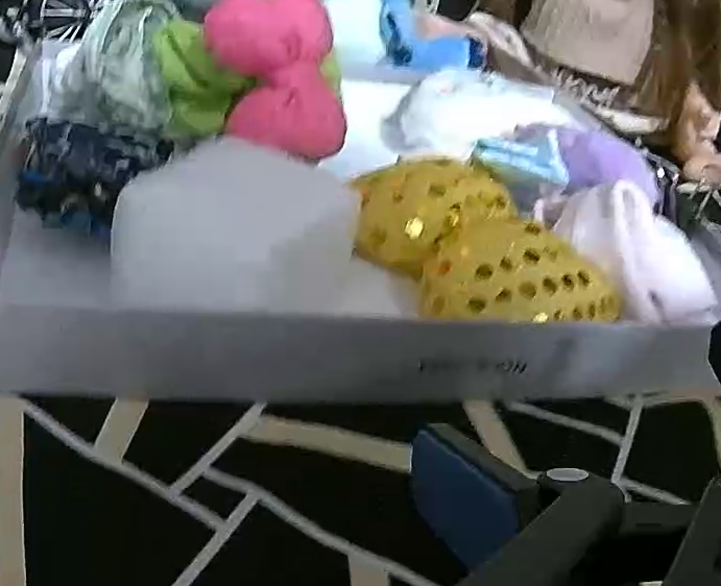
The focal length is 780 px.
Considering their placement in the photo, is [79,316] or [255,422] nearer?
[79,316]

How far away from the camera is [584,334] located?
245 millimetres

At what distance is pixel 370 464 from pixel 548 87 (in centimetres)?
35.4

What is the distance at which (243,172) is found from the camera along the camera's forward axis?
0.802 feet

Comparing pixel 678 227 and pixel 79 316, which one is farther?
pixel 678 227

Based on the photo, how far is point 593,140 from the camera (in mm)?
331

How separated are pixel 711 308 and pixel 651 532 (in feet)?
0.823

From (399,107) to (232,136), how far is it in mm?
157

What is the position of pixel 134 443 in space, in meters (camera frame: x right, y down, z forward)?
(-0.061, 0.042, 0.206)

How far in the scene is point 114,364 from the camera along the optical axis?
0.208m

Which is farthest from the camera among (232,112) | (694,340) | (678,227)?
(678,227)

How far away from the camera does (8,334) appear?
0.635ft

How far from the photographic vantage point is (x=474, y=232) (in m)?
0.283

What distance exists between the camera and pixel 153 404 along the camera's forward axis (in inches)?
8.68

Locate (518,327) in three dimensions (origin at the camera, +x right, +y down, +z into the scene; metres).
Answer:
(0.049, 0.011, 0.236)

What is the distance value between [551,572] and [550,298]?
0.193 metres

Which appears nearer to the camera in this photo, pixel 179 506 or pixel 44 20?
pixel 179 506

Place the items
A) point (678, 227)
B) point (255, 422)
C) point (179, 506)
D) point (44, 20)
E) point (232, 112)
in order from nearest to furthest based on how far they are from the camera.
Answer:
1. point (179, 506)
2. point (255, 422)
3. point (232, 112)
4. point (678, 227)
5. point (44, 20)

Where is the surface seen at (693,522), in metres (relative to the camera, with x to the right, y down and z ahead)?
(0.041, 0.027, 0.084)

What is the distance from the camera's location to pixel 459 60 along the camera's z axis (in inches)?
17.19

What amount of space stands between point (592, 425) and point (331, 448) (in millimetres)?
93

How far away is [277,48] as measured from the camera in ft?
0.897

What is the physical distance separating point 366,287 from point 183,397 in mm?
91
